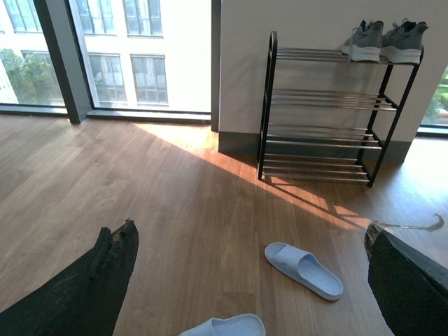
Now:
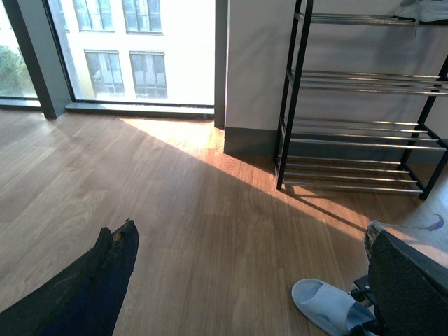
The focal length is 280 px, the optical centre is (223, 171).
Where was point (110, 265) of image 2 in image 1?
on the gripper
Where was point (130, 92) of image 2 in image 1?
[131, 94]
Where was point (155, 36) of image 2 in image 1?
[156, 39]
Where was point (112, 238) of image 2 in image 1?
on the gripper
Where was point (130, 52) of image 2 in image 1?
[131, 55]
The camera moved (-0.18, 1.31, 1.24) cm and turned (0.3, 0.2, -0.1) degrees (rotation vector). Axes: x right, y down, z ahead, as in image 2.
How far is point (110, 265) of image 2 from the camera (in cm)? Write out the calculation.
In image 1: it moves with the camera, so can't triangulate
Estimated depth ≈ 7.8 cm
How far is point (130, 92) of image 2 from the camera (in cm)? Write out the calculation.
In image 1: (131, 94)
Lens distortion: small
With the camera's turn undone = (131, 94) rotated by (-0.3, -0.2, 0.1) degrees = (130, 95)
Parallax in y = 95 - 92 = 3 px, too small to triangulate
Estimated depth ≈ 154.3 cm
